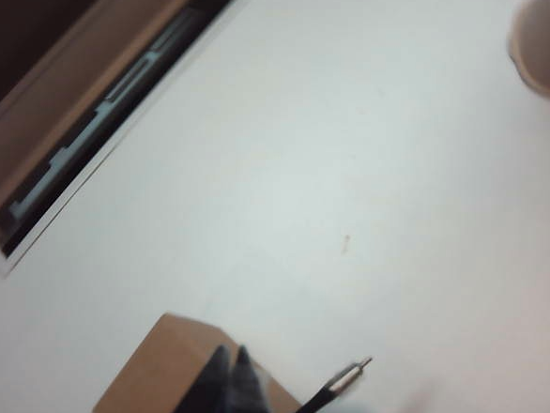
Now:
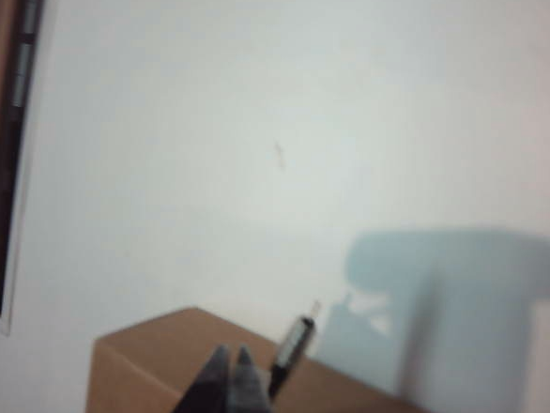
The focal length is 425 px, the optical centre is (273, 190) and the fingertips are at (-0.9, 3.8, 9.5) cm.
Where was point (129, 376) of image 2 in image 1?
[186, 352]
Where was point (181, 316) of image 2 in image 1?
[210, 328]
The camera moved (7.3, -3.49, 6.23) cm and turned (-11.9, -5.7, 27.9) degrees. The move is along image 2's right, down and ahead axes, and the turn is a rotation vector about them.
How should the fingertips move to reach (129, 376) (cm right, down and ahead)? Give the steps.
In image 1: (186, 352)
Lens distortion: small
Corrected for the turn = (186, 352) rotated by (11.9, 5.7, -27.9) degrees = (291, 270)
Disparity in x = 291 - 129 = 162 px
Pixels from centre = 291 - 273 = 18 px
Depth = (focal length * move right - pixels from centre * move ahead) / disparity = (425 * 7.3 - 18 * 6.23) / 162 = (3102.5 - 112.14) / 162 = 2990.36 / 162 = 18.5 cm
Right of the camera = (x - centre x) * depth / focal length = (129 - 273) * 18.5 / 425 = -6.3 cm
Down from the camera = (y - centre y) * depth / focal length = (376 - 190) * 18.5 / 425 = 8.1 cm
Offset = (right, down, depth) - fingertips = (-6.3, 8.1, 18.5) - (-0.9, 3.8, 9.5) = (-5.4, 4.3, 9.0) cm
Between the fingers? no
